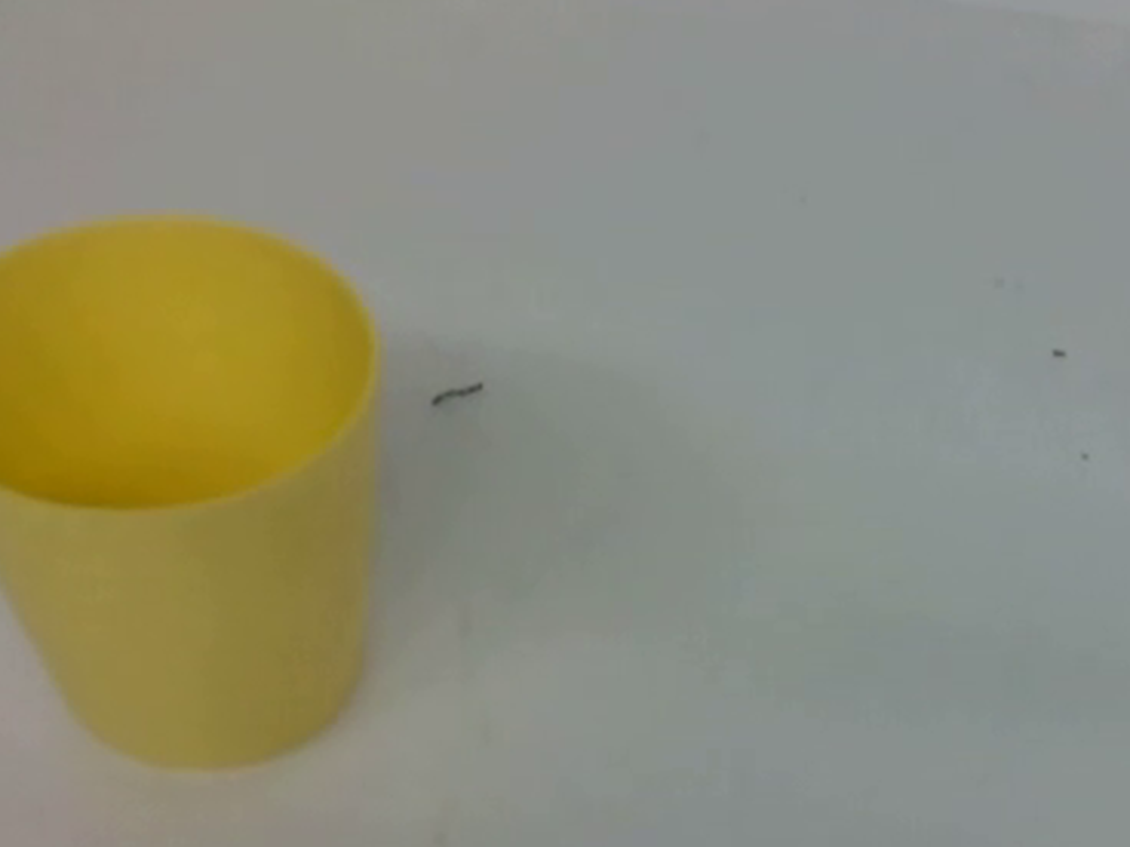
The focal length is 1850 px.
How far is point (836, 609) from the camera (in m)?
0.414
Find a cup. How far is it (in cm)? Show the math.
Pixel: (145, 388)
Endpoints: (142, 219), (142, 759)
Size in the image = 759 - 219 = 540 px
Physical size ≈ 10.2 cm
Depth = focal length · physical size / size in the image = 1850 · 10.2 / 540 = 34.9 cm
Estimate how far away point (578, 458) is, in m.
0.439
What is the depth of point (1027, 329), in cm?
48.7
